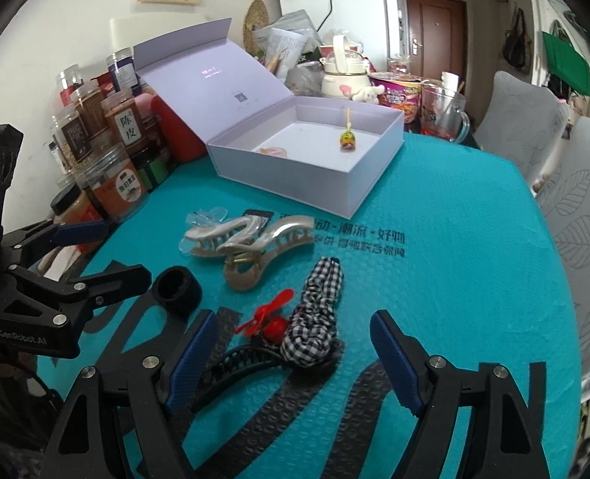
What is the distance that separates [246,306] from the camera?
0.196m

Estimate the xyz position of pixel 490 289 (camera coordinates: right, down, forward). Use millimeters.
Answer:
(184, 45, 168)

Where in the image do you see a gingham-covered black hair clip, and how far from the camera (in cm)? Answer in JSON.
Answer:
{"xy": [319, 316], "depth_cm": 15.9}

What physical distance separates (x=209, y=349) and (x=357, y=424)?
0.110 meters

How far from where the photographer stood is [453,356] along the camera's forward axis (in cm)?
13.9

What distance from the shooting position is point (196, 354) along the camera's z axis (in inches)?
3.34

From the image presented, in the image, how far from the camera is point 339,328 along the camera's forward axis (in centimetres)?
17.3

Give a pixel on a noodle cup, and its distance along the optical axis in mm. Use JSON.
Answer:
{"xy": [397, 93], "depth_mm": 412}

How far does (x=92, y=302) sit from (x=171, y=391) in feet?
0.222

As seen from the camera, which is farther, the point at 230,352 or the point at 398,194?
the point at 398,194

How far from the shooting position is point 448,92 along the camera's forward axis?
0.332m

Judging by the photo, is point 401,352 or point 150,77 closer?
point 401,352

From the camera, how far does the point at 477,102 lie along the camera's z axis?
2129 mm

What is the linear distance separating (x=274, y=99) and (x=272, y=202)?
0.789 ft

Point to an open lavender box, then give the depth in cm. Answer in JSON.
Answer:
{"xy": [338, 191], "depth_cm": 23.7}

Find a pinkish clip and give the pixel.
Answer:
(273,151)

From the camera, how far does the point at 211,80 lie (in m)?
0.338

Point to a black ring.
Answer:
(178,289)

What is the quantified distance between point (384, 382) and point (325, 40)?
0.855m

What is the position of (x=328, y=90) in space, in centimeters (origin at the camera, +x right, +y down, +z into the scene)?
(6.2, -27.9, 38.7)

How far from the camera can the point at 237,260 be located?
0.650 ft

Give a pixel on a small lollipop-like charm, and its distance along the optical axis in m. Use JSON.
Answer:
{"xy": [347, 140], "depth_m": 0.333}

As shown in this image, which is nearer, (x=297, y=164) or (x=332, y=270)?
(x=332, y=270)
